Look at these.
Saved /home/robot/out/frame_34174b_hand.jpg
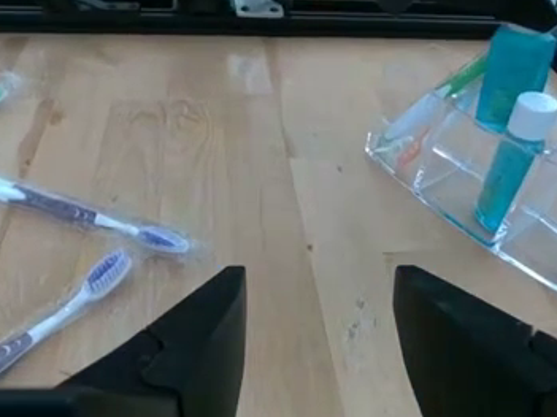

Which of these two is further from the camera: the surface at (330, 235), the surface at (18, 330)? the surface at (330, 235)
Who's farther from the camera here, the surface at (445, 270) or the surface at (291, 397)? the surface at (445, 270)
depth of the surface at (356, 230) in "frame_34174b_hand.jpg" 33.8 centimetres
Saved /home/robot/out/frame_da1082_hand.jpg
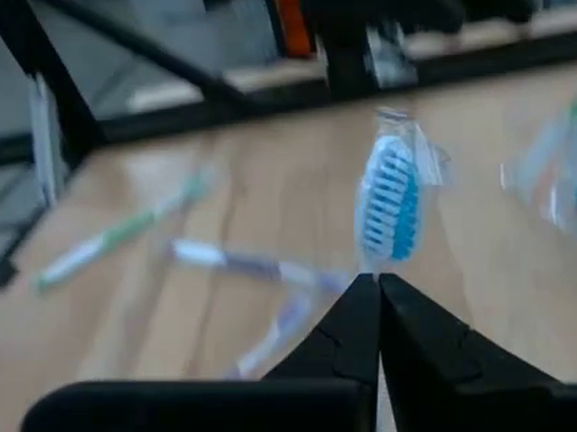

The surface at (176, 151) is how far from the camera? 56.2 centimetres
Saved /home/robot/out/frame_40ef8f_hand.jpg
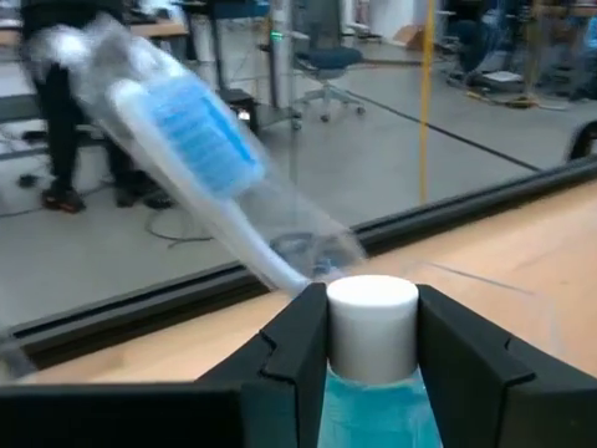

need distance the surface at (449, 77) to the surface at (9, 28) 394.6 centimetres
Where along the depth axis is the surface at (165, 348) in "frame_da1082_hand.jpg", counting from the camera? 32.5 centimetres
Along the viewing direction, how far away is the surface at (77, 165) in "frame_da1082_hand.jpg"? 59.9 centimetres
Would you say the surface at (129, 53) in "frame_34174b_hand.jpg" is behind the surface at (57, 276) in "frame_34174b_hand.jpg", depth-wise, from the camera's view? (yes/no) yes
